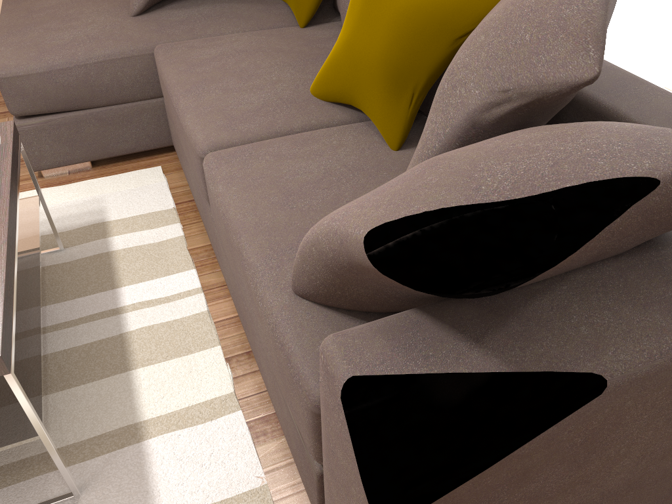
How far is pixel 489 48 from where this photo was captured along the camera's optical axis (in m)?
1.27

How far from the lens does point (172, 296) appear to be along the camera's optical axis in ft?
6.86

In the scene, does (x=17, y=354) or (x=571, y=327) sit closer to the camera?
(x=571, y=327)

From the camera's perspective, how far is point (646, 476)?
3.90 ft

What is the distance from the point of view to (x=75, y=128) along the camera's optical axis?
2.62m

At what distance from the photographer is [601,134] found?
0.99 m

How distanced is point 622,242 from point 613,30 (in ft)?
4.66

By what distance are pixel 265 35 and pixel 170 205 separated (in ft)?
2.81

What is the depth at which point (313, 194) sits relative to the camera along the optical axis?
61.8 inches

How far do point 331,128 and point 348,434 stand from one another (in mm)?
1235

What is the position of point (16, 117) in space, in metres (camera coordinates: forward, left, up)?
(2.55, 1.40, 0.59)

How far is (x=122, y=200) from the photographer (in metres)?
2.57

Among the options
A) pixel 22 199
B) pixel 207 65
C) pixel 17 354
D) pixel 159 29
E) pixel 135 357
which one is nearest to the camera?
pixel 17 354

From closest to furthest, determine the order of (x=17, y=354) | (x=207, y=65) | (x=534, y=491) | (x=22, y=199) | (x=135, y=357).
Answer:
(x=534, y=491) < (x=17, y=354) < (x=135, y=357) < (x=22, y=199) < (x=207, y=65)

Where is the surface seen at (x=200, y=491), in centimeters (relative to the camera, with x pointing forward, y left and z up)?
(152, 35, -63)

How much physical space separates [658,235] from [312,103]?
1.28 m

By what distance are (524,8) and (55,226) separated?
183 cm

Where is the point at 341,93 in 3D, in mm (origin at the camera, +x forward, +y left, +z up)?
(1937, -19, 528)

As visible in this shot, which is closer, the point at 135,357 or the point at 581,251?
the point at 581,251

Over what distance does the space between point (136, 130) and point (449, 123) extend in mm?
1871

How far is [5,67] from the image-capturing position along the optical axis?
2.39 meters

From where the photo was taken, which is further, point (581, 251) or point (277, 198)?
point (277, 198)

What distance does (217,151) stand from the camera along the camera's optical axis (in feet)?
5.90
